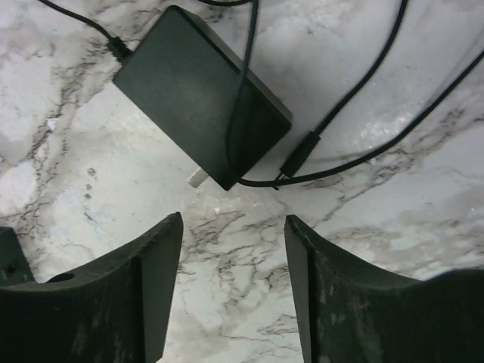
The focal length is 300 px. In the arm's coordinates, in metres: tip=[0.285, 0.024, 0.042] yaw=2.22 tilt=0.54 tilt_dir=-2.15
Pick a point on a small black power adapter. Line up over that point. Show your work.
Small black power adapter: pixel (180, 73)
Going straight down, the gripper lands at: (244, 198)
Error right in the picture ≈ -0.019 m
Error up in the picture ≈ 0.071 m
Picture right, in the arm's axes = (cos(yaw), sin(yaw)) = (cos(2.22), sin(2.22)) = (-0.605, 0.797)
Picture up, in the arm's axes = (-sin(yaw), cos(yaw)) = (-0.797, -0.605)
Move = error right · picture right + error up · picture up = -0.019 · (-0.605, 0.797) + 0.071 · (-0.797, -0.605) = (-0.045, -0.058) m
Goal = tip + move = (0.285, 0.024) + (-0.045, -0.058) = (0.240, -0.034) m
Length of the move = √((-0.045)² + (-0.058)²) = 0.073 m
Lined up before moving (within 0.02 m)? 0.073 ≥ 0.02, so no
